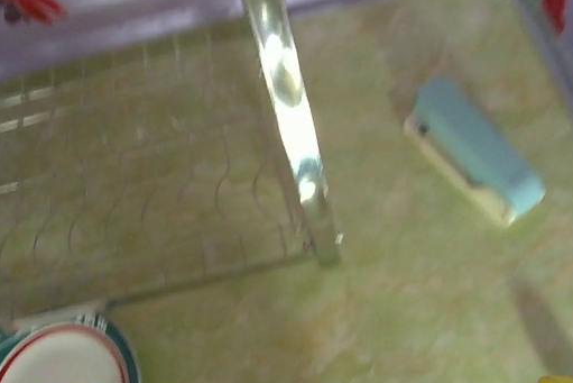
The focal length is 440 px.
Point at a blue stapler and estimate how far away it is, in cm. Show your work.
Location: (455, 136)
Endpoints: (417, 96), (527, 210)
Size in pixels = sqrt((527 - 417)**2 + (210 - 96)**2) = 158 px
Physical size ~ 14.4 cm
Depth = focal length * physical size / size in pixels = 440 * 14.4 / 158 = 40.1 cm
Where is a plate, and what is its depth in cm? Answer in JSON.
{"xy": [80, 352], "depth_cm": 42.1}
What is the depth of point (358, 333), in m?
0.40
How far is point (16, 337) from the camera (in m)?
0.43
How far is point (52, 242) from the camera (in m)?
0.48
